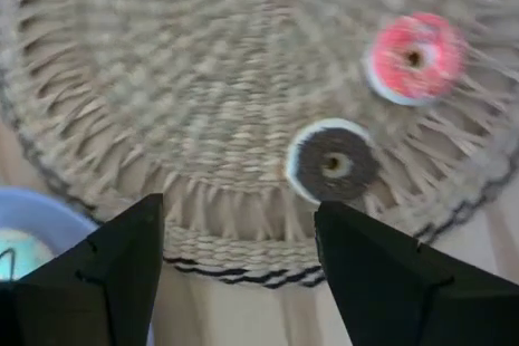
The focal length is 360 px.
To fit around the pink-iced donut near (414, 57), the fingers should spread 0.05 meters.
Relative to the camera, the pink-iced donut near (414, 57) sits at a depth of 0.19 meters.
